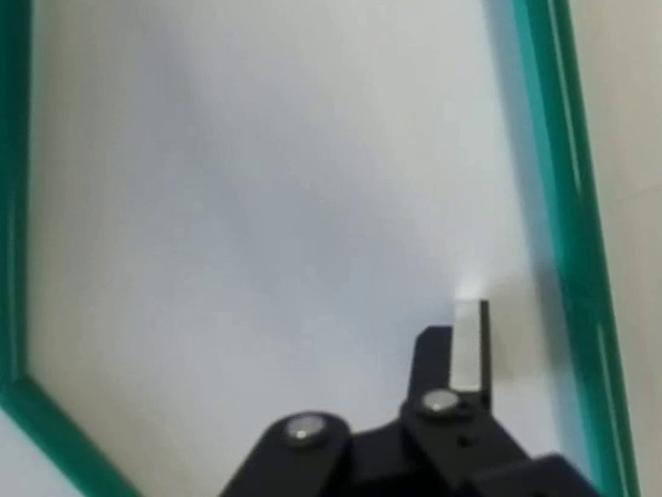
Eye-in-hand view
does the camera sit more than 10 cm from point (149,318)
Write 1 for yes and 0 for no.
1
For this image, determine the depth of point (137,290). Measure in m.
0.173 m from the camera.
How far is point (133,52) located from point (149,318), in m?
I'd say 0.052 m.
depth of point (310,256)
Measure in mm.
162 mm or so.
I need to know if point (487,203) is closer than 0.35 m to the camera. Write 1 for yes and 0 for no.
1
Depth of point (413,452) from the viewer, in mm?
The depth is 115 mm.
